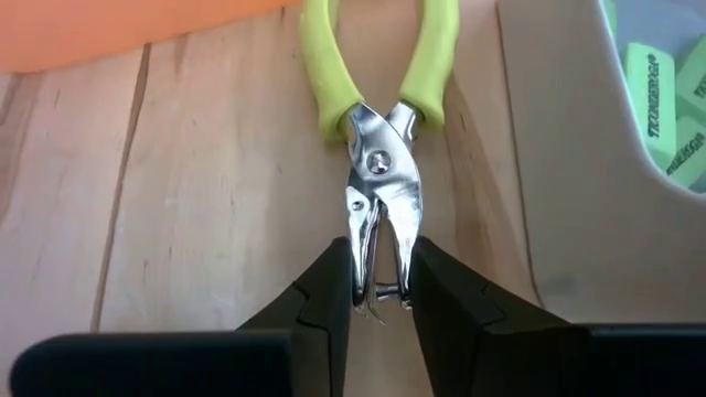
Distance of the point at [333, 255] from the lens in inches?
3.6
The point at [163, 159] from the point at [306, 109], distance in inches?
2.2
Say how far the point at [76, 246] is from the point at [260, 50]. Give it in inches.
3.9
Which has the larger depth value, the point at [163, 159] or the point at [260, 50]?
point at [260, 50]
